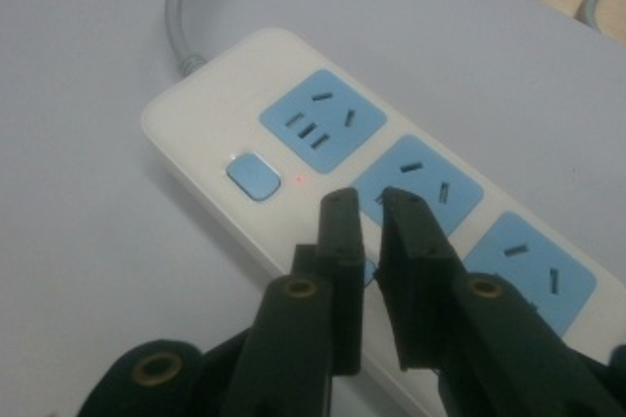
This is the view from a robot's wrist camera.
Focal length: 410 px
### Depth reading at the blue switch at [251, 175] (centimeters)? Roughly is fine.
14

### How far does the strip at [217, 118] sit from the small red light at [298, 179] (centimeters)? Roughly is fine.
4

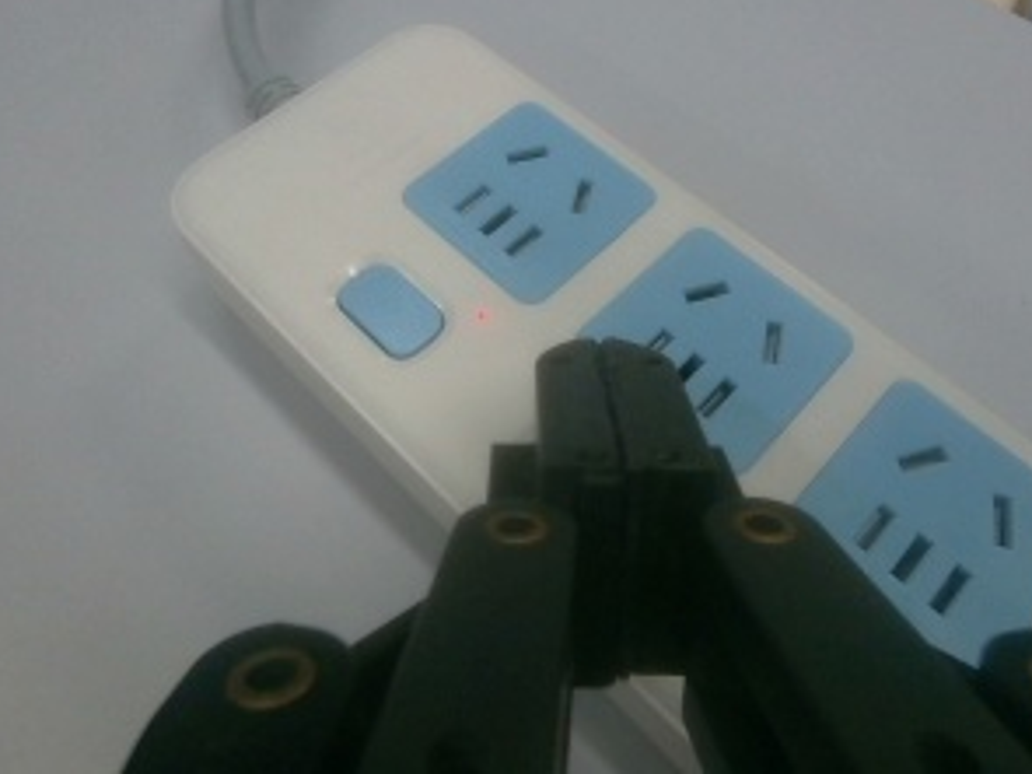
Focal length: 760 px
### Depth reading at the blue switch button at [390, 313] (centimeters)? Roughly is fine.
13

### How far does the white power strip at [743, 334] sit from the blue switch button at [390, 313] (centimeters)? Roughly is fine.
6

